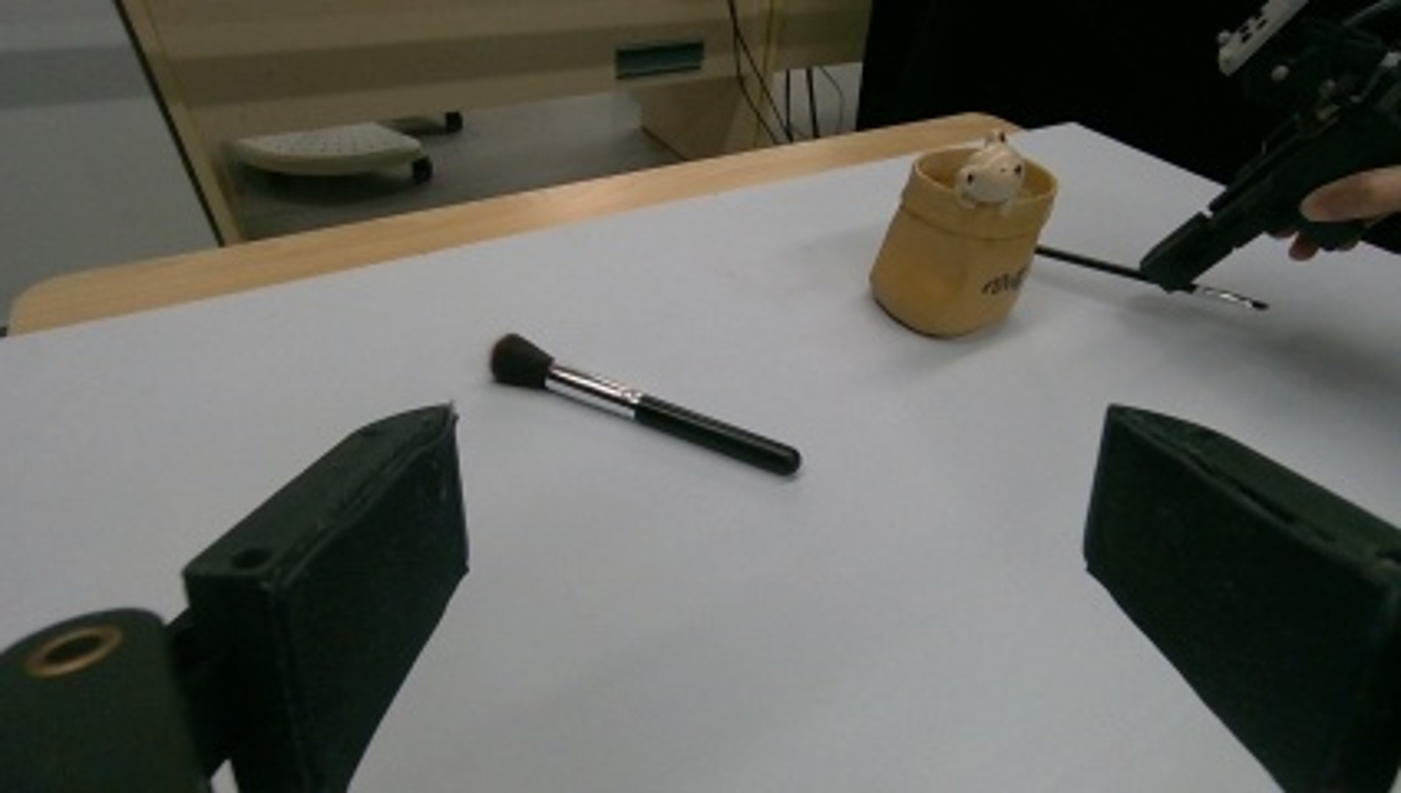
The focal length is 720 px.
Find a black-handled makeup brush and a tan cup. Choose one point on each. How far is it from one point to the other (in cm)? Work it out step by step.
Black-handled makeup brush: at (523, 365), depth ≈ 32.5 cm
Tan cup: at (956, 256), depth ≈ 35.5 cm
Gap across the image ≈ 21.4 cm
Depth gap = 35.5 - 32.5 = 3.0 cm
Total distance = √(gap across the image² + depth gap²) = √(21.4² + 3.0²) = 21.6 cm
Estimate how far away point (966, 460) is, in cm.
31.3
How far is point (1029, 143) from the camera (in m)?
0.620
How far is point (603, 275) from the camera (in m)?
0.411
